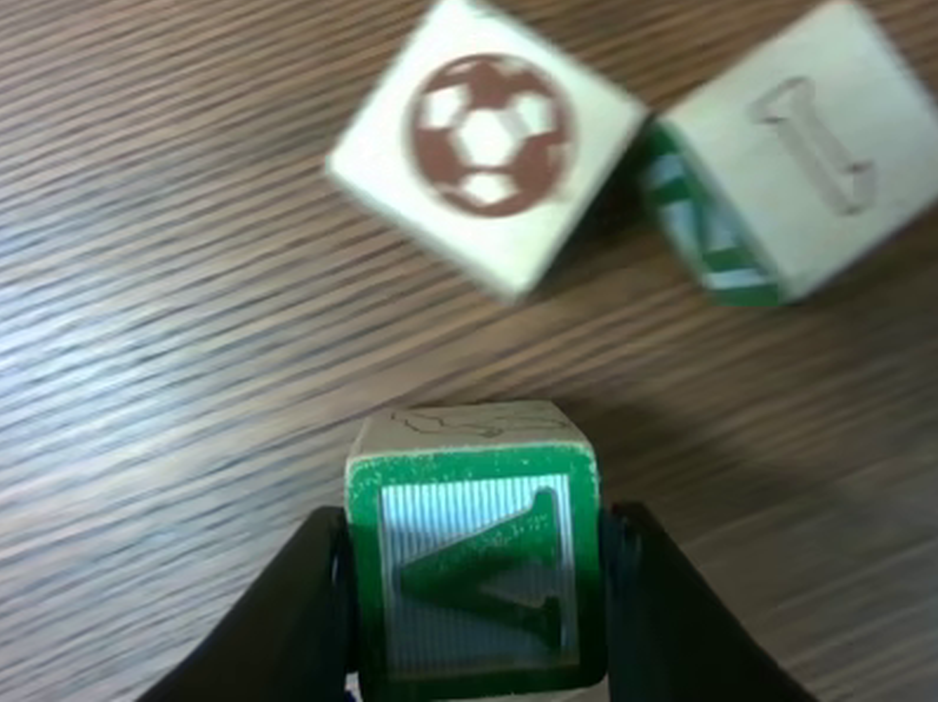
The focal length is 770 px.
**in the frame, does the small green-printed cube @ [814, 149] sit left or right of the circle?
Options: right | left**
right

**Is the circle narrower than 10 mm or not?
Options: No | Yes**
No

